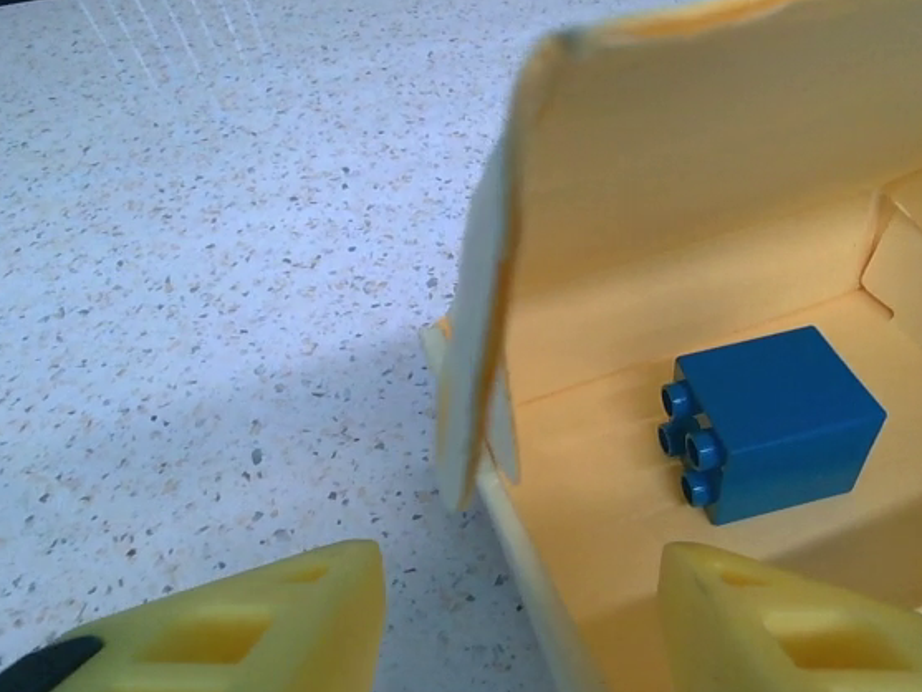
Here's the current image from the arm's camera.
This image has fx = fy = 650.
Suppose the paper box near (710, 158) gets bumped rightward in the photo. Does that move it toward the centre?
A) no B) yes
A
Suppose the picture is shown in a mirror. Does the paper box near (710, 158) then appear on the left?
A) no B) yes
B
